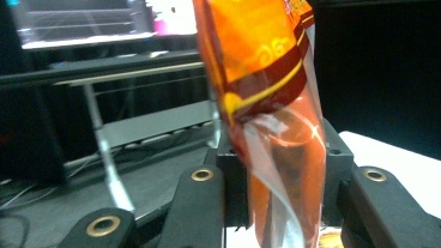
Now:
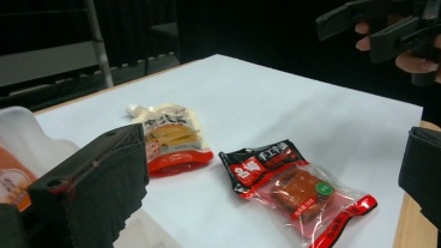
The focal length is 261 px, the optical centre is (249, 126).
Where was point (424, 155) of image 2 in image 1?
on the gripper
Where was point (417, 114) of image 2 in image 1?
out of view
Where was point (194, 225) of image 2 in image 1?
out of view
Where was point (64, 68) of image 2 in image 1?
[184, 123]
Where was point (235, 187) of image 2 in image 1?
out of view
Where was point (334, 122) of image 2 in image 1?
out of view
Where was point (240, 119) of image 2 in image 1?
hidden
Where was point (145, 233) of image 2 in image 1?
out of view
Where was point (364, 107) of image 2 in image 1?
out of view
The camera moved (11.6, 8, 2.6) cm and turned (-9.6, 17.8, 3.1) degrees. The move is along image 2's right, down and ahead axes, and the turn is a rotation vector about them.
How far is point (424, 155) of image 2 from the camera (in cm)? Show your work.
Match in image 1: it moves with the camera, so can't triangulate
Depth by eye ≈ 7.9 cm
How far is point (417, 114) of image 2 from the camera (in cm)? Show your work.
Match in image 1: out of view, so can't triangulate
Depth by eye ≈ 47.1 cm
